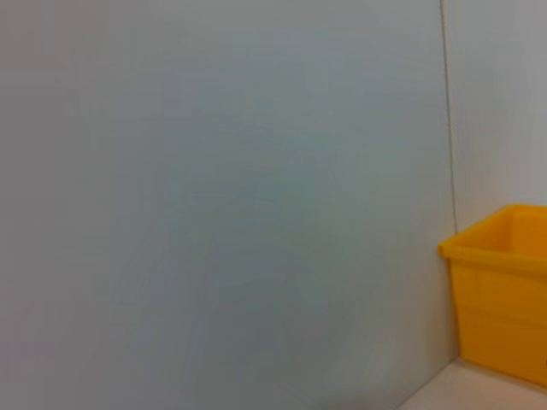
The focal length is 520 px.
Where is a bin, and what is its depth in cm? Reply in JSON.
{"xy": [497, 258], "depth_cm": 42.7}
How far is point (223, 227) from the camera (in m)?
0.307
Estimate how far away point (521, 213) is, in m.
0.532
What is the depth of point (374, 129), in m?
0.394
